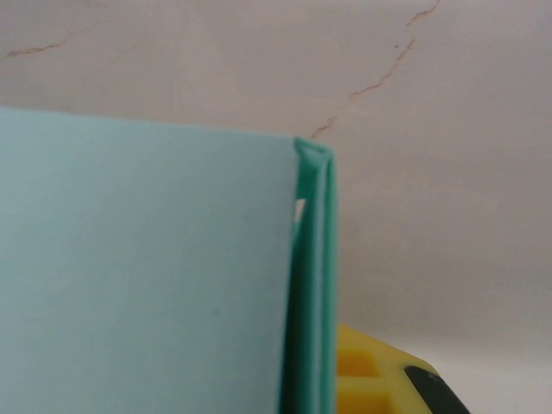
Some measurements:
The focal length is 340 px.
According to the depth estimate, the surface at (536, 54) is 123 mm from the camera.
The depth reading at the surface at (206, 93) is 137 mm.
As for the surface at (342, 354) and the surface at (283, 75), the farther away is the surface at (283, 75).
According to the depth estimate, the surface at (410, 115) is 126 mm from the camera.
